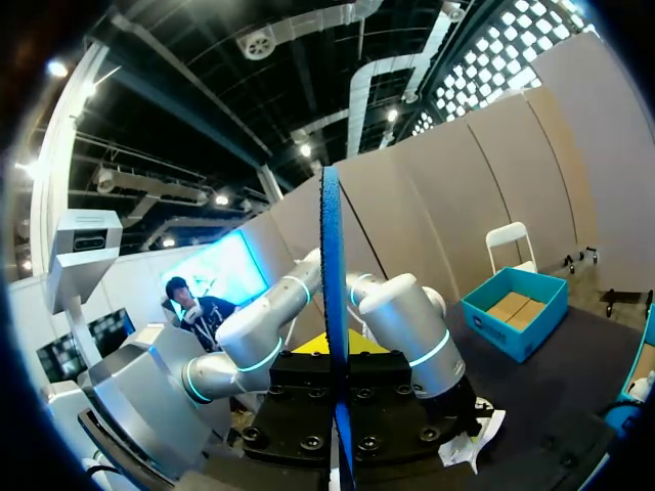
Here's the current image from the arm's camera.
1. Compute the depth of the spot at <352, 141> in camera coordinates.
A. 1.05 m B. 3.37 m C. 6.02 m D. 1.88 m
C.
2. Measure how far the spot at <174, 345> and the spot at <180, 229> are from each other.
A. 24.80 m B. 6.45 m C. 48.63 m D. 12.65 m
B.
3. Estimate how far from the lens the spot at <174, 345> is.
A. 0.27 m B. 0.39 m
B.
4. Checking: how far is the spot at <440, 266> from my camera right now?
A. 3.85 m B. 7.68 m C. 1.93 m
C.
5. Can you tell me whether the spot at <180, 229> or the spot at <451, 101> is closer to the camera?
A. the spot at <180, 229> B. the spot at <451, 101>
B.
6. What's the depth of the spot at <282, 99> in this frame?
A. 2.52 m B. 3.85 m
B.
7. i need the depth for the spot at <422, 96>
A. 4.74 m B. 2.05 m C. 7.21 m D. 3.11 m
A.
